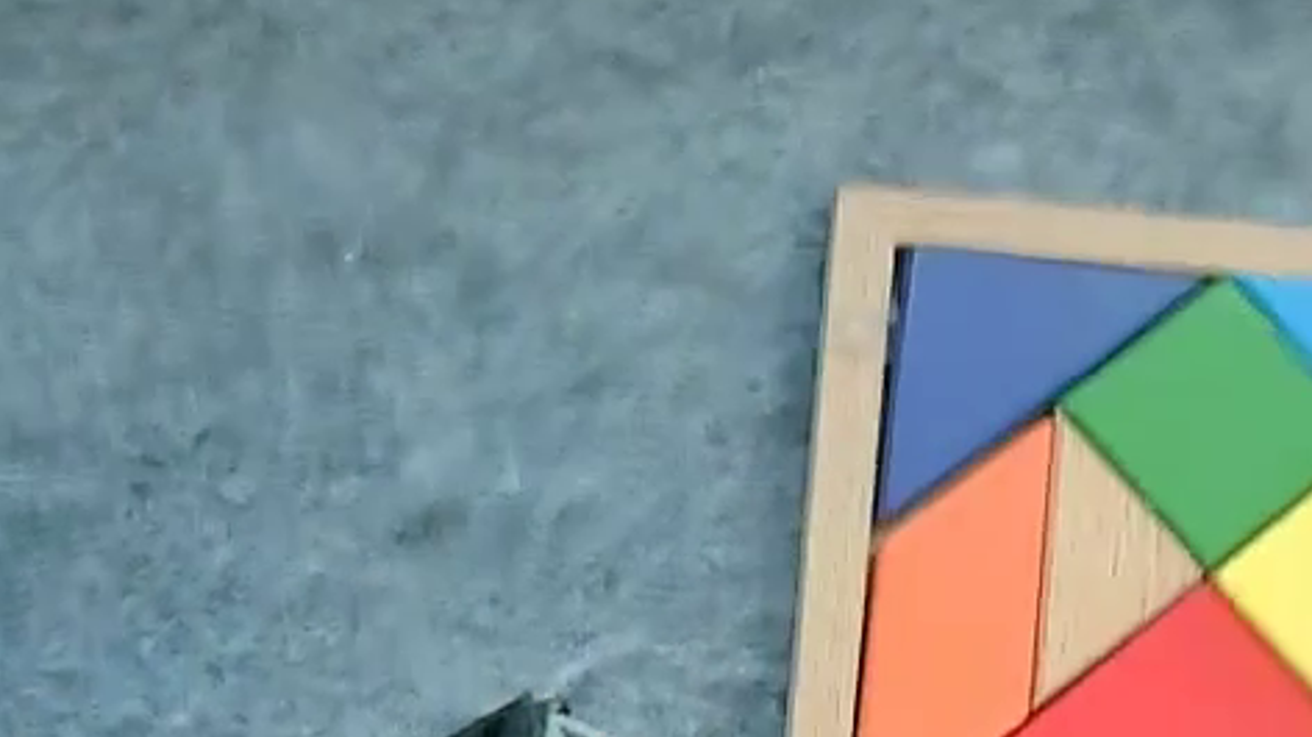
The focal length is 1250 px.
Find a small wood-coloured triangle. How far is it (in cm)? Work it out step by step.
Position in the image: (1104, 574)
Opposite edges: (1047, 557), (1202, 570)
Span in the image = √((1202 − 1047)² + (570 − 557)²) = 156 px
True span ≈ 2.4 cm
Depth = focal length × true span ÷ span in the image = 1250 × 2.4 ÷ 156 = 19.2 cm
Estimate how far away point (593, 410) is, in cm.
21.5
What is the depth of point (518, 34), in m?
0.228
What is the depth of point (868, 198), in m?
0.212
